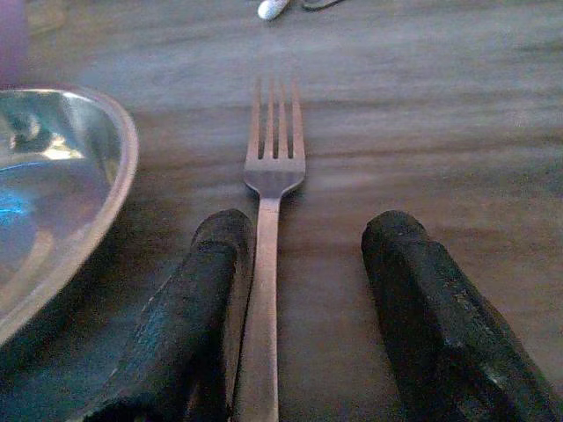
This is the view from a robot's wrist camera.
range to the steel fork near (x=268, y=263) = 3.8 inches
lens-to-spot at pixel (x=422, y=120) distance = 5.5 inches
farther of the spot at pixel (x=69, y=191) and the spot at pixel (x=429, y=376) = the spot at pixel (x=69, y=191)
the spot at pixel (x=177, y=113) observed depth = 6.6 inches
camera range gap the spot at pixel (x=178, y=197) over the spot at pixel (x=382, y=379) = 1.9 inches
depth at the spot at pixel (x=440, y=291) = 2.6 inches
